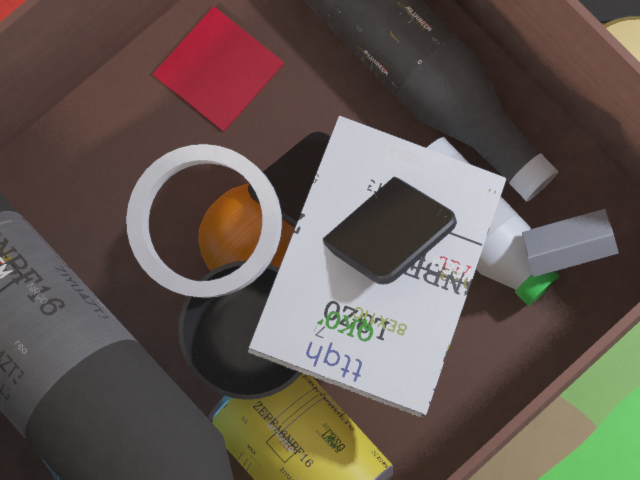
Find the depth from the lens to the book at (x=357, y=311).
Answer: 41.9 inches
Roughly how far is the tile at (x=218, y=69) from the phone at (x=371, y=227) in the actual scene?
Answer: 8.5 inches
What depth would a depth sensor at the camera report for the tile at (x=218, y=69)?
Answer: 48.1 inches
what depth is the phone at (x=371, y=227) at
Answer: 42.3 inches
